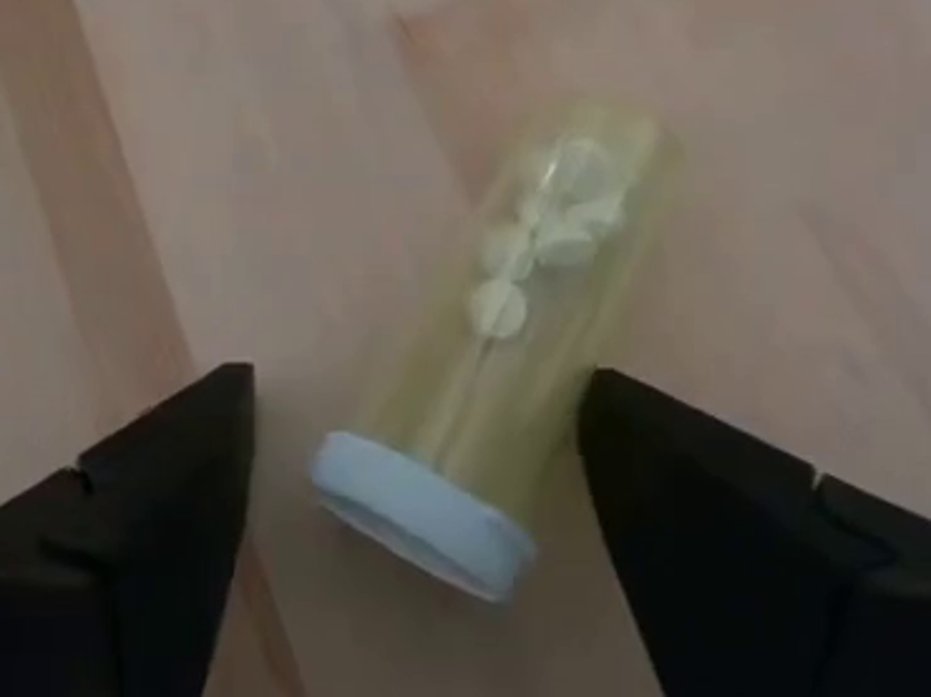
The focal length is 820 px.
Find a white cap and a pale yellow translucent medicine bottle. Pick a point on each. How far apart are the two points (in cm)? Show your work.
White cap: pixel (423, 512), depth ≈ 9.5 cm
Pale yellow translucent medicine bottle: pixel (517, 356), depth ≈ 10.9 cm
Gap across the image ≈ 2.2 cm
Depth gap = 10.9 − 9.5 = 1.4 cm
Total distance = √(gap across the image² + depth gap²) = √(2.2² + 1.4²) = 2.6 cm
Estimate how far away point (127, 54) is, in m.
0.138
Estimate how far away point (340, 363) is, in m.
0.120
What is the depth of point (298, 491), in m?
0.114
